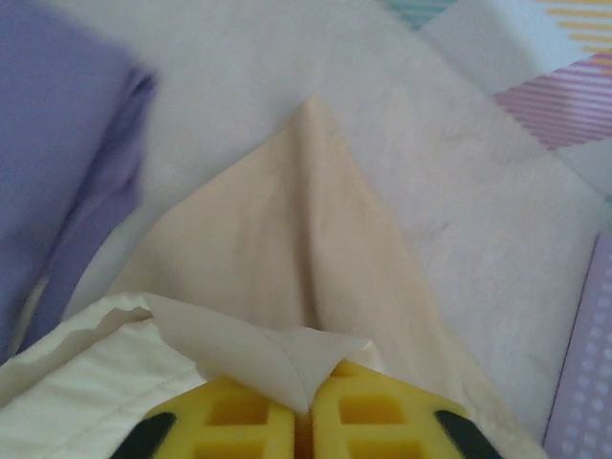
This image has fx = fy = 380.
Q1. Depth estimate for the lavender-purple collared shirt @ (48,143), please. Measure in centimetres.
A1. around 17.7 cm

Q2. Depth estimate for pixel (205,241), please. Measure in centimetres.
A2. around 22.4 cm

Q3. Depth estimate for pixel (143,43), please. Measure in centimetres.
A3. around 21.4 cm

Q4. Depth estimate for pixel (93,118), please. Measure in centimetres.
A4. around 18.4 cm

Q5. Depth estimate for pixel (474,294), please. Measure in centimetres.
A5. around 31.1 cm

Q6. Depth estimate for pixel (424,346), please. Measure in centimetres.
A6. around 27.8 cm

Q7. So how far away from us is pixel (238,382) in this picture? Measure in centimetres.
A7. around 7.3 cm

Q8. So how far away from us is pixel (410,100) in this picture? Measure in centimetres.
A8. around 28.3 cm

